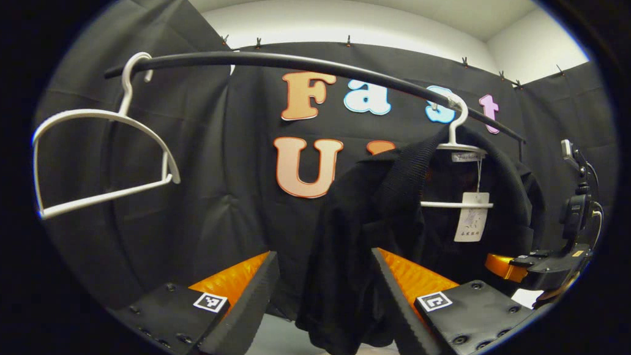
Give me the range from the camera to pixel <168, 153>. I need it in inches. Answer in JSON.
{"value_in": 10.7}
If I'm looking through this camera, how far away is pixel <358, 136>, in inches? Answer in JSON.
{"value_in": 36.6}
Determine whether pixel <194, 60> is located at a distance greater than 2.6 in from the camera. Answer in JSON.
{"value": true}
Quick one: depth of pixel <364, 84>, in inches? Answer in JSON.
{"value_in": 37.4}
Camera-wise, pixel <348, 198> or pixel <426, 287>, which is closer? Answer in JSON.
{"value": "pixel <426, 287>"}
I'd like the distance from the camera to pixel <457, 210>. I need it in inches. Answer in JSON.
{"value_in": 9.4}
